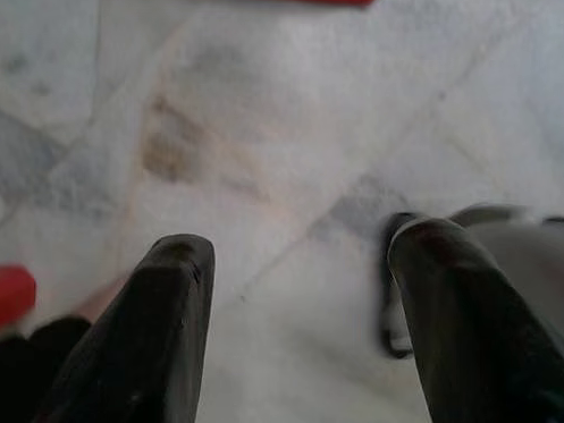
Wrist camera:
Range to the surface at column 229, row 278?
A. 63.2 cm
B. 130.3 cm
A
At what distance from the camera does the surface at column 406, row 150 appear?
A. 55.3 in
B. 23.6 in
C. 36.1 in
B
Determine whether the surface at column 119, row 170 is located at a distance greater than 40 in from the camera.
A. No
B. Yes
A
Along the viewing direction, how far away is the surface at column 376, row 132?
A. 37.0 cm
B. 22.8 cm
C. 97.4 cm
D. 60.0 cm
D
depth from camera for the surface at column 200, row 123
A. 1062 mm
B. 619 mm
B
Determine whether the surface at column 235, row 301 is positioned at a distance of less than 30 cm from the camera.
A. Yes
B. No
B
